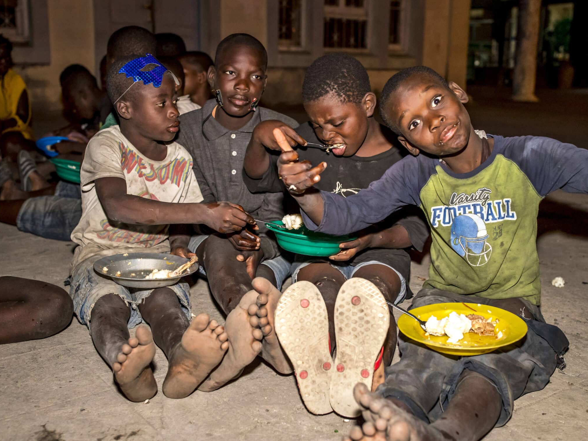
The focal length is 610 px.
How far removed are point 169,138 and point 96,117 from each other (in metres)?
2.70

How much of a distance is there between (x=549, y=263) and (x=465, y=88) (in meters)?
12.8

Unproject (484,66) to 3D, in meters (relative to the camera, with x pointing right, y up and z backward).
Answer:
(7.25, 5.86, -22.80)

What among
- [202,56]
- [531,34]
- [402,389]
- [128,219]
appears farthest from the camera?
[531,34]

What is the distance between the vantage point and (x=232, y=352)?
2.01m

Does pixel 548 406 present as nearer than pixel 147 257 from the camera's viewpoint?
Yes

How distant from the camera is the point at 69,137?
466 centimetres

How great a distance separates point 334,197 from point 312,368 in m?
0.64

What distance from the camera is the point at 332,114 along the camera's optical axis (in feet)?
8.21

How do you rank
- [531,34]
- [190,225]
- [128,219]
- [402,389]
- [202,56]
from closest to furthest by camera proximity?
[402,389] → [128,219] → [190,225] → [202,56] → [531,34]

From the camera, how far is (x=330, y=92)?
8.23 feet

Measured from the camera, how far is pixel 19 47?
8835 millimetres

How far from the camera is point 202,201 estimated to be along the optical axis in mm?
2938

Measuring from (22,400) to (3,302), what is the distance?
1.68 ft

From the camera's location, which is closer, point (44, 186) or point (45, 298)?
point (45, 298)

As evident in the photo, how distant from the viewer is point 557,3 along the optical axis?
2213 centimetres

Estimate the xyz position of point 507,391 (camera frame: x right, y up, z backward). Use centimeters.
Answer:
(66, -53, -185)

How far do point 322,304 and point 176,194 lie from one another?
43.9 inches

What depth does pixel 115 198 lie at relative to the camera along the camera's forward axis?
2507mm

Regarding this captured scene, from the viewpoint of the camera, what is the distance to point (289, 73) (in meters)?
11.3

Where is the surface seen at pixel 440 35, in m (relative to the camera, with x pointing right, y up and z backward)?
(3.11, 3.93, -12.73)

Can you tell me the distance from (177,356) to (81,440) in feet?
1.24
